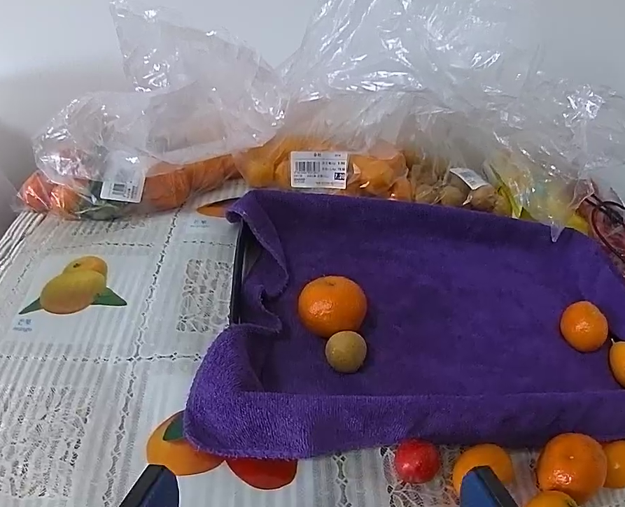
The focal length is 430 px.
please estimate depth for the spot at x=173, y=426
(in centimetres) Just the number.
21.2
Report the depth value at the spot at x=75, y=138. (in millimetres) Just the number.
307
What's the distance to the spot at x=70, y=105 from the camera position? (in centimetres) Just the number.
31.3
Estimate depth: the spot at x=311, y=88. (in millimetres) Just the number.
295
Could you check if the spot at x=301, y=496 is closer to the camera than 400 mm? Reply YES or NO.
YES.
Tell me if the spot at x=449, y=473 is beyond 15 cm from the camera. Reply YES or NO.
YES.
